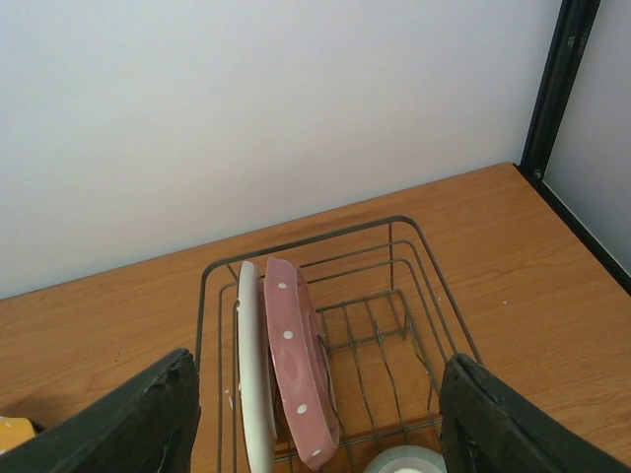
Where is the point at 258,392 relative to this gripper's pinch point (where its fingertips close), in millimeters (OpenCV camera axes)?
(-43, 83, 184)

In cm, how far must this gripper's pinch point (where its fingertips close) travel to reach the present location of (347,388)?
37.7

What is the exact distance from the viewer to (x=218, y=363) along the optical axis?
1.625 feet

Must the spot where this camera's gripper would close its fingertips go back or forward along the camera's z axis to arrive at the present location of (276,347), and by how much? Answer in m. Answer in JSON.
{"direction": "forward", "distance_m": 0.188}

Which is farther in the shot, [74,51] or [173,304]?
[173,304]

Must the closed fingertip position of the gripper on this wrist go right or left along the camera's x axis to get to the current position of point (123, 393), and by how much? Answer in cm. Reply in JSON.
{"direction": "left", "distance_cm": 3.6}

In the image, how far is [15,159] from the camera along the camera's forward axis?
0.496 metres

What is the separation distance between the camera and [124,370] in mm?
516

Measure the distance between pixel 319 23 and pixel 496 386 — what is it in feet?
1.517

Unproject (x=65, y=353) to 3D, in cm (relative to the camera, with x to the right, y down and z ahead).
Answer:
(-36.2, 17.2, 55.3)

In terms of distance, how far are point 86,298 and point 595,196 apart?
79.0 centimetres

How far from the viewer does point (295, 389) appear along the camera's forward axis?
0.278 meters

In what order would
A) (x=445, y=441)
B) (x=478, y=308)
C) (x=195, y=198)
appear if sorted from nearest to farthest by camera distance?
1. (x=445, y=441)
2. (x=478, y=308)
3. (x=195, y=198)

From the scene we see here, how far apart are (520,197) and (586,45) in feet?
0.692

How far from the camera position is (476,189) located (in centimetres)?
60.7

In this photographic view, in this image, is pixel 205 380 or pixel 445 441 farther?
pixel 205 380

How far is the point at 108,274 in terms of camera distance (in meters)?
0.644

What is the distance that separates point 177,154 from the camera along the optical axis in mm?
533

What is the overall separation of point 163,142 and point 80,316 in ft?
1.016

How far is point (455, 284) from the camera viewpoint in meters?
0.504

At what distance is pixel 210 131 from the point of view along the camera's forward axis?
51.7cm

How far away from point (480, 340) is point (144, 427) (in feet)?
1.472

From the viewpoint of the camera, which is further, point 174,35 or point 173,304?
point 173,304

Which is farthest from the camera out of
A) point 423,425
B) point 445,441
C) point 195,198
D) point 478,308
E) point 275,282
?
point 195,198

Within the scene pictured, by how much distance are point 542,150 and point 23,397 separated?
0.846m

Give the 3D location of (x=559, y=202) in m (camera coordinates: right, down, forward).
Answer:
(0.391, -0.051, 0.612)

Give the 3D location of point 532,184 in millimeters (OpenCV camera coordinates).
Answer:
(361, -83, 634)
